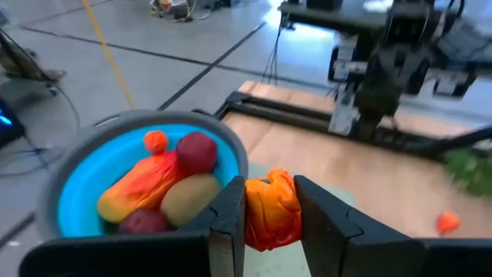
The small orange ball seen at (156, 141) is roughly 28 mm across.
In this image, the depth of the bowl is roughly 301 mm.
The small orange ball seen at (156, 141) lies at roughly 309 mm from the camera.
The estimated width of the dark red ball seen at (197, 147) is 43 mm.
